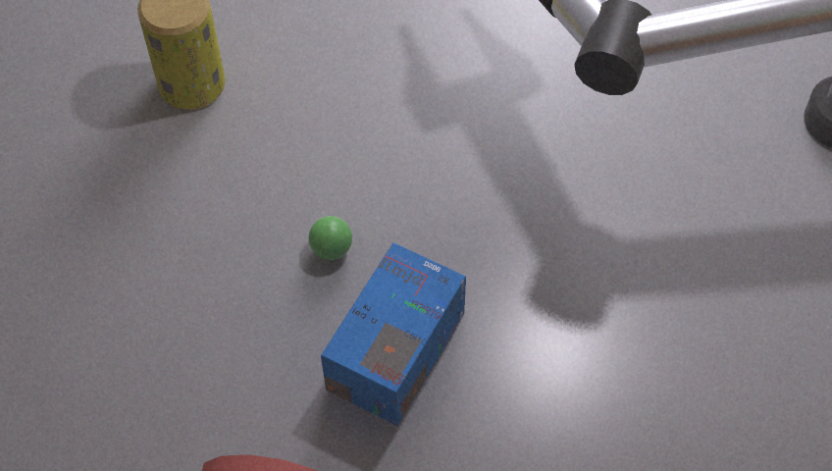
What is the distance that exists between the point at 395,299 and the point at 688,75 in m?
0.41

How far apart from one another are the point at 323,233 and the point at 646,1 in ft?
1.44

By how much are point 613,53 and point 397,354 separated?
300mm

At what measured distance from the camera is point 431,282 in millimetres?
1179

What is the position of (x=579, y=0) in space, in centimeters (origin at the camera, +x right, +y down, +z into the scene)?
(13.3, -19.1, 113.3)

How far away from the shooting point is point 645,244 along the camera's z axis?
1277 mm

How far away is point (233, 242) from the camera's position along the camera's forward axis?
4.203 ft

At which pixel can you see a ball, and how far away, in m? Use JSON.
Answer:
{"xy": [330, 237], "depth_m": 1.240}

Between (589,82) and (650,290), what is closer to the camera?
(589,82)

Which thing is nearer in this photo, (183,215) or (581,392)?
(581,392)

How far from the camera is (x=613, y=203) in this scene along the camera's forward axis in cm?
130.0

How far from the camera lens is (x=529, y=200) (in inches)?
51.27

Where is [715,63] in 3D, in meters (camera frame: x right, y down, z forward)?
(0.298, -0.171, 1.384)

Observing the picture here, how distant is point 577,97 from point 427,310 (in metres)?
0.32

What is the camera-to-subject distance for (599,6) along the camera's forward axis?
44.26 inches

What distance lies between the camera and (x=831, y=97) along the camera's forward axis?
1303 millimetres

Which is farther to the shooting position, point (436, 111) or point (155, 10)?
point (436, 111)

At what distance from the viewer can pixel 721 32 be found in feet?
3.60
